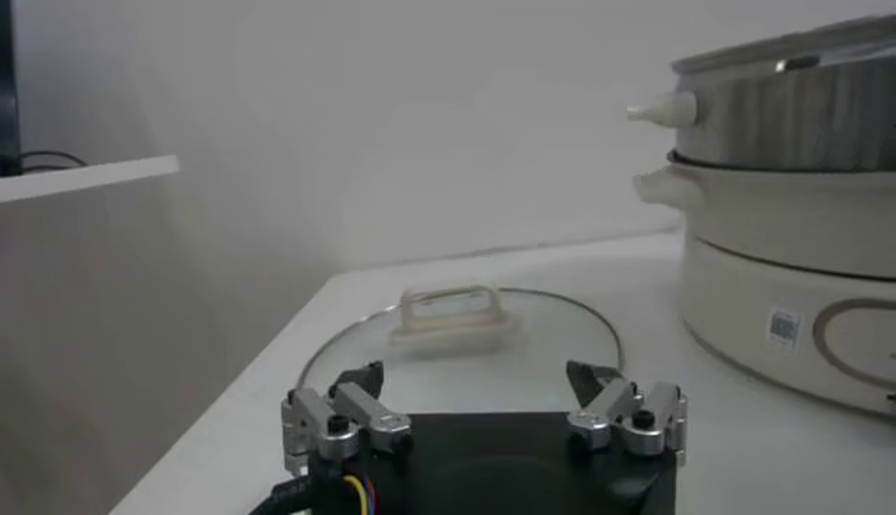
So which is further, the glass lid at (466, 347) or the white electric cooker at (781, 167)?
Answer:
glass lid
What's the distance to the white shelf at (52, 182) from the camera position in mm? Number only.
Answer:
366
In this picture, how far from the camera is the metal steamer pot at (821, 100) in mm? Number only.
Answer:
239
